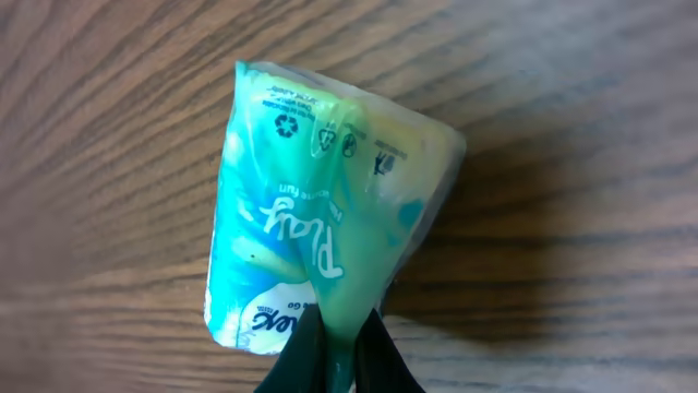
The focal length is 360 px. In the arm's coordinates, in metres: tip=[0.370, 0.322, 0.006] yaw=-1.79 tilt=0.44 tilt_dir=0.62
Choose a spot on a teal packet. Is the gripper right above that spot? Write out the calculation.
Teal packet: at (340, 164)
Where the gripper would land: (345, 324)
Error right in the picture ≈ 0.005 m
Error up in the picture ≈ 0.044 m
Picture right, in the arm's axes = (cos(yaw), sin(yaw)) = (cos(-1.79), sin(-1.79)) = (-0.217, -0.976)
Picture up, in the arm's axes = (-sin(yaw), cos(yaw)) = (0.976, -0.217)
Move = error right × picture right + error up × picture up = 0.005 × (-0.217, -0.976) + 0.044 × (0.976, -0.217) = (0.042, -0.014) m
New position = tip + move = (0.370, 0.322) + (0.042, -0.014) = (0.412, 0.308) m
Distance to move = √(0.042² + (-0.014)²) = 0.044 m
Lined up (within 0.02 m)? 0.044 ≥ 0.02, so no
